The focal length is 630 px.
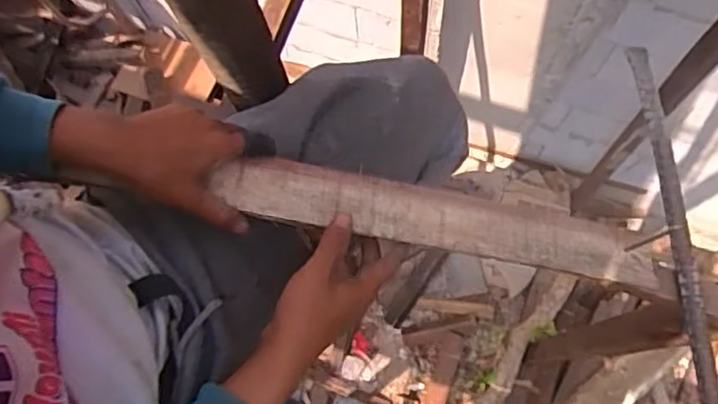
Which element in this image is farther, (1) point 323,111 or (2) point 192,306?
(1) point 323,111

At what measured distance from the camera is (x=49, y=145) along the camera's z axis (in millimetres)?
477

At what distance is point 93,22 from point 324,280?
7.436ft

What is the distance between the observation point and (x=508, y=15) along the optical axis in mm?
1668

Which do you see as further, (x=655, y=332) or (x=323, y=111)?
(x=655, y=332)

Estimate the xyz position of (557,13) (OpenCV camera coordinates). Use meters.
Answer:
(0.501, -0.474, 1.599)

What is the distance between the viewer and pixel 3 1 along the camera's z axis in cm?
242.9

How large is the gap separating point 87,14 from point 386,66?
2085mm

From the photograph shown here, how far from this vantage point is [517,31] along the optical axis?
68.11 inches

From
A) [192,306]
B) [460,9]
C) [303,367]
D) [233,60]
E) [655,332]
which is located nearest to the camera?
[303,367]

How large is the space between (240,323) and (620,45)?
141.5cm

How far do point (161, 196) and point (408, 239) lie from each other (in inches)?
8.50

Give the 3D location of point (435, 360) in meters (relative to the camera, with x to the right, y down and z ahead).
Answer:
(0.281, 0.582, 2.342)

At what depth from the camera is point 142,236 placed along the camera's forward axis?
0.564 meters

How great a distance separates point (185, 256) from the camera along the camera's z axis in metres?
0.558

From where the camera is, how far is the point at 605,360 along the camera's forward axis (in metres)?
2.193

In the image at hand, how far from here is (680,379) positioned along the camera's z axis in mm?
2478

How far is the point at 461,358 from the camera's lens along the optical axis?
7.657 feet

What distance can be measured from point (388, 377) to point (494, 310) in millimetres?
462

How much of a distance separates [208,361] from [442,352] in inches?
75.25

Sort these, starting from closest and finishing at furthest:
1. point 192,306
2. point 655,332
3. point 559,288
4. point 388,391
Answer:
1. point 192,306
2. point 655,332
3. point 559,288
4. point 388,391

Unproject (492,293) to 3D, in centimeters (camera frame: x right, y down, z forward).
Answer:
(49.3, 33.9, 234.5)

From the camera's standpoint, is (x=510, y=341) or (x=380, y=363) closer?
(x=510, y=341)
